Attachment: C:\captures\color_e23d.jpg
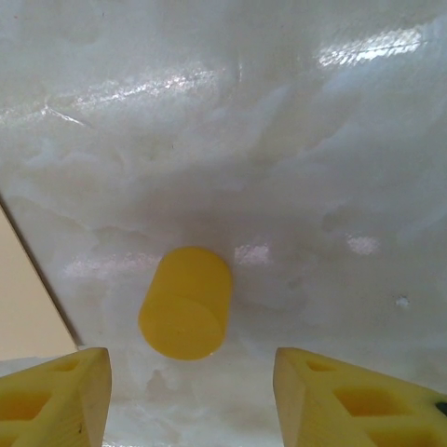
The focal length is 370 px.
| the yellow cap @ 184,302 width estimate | 2 centimeters |
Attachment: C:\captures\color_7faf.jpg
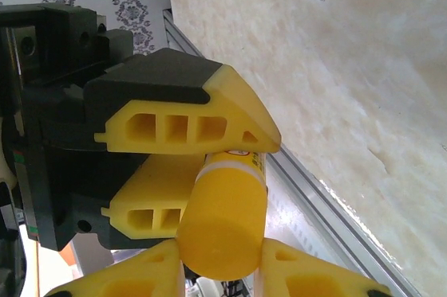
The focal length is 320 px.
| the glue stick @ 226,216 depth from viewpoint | 8 centimeters |
